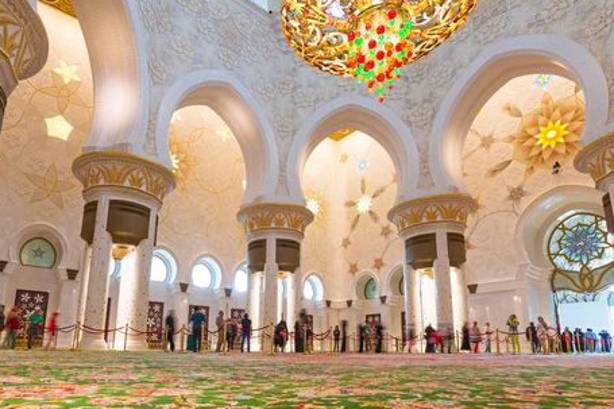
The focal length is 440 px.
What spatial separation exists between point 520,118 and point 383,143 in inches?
177

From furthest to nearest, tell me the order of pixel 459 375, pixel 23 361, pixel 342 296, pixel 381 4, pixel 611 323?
pixel 342 296 → pixel 611 323 → pixel 381 4 → pixel 23 361 → pixel 459 375

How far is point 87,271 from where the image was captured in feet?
27.5

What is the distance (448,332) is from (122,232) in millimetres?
7307

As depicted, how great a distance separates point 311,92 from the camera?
42.3 feet

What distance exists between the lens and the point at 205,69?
10.9m

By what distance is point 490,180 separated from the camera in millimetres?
14155

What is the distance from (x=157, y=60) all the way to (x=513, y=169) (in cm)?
1064

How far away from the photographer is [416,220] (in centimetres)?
1075

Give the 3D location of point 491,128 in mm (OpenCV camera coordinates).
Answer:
(5974, -2432, 14351)

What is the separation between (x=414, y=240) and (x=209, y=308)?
733 centimetres

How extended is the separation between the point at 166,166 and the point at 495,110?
10.7m

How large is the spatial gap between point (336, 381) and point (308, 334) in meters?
7.79

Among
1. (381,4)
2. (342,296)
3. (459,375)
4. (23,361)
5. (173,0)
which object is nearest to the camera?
(459,375)

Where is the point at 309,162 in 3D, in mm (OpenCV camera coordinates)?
(119, -1741, 18621)

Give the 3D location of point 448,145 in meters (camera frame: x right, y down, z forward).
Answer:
(3.62, -1.51, 11.33)

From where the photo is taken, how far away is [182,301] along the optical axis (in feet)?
45.2

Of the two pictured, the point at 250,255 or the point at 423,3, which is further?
the point at 250,255

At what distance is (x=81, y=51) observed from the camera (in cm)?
1305

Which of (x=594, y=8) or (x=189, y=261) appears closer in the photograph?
(x=594, y=8)

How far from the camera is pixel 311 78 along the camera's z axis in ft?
42.6

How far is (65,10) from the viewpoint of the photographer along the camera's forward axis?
12.5m

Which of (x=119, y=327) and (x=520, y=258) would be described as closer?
(x=119, y=327)
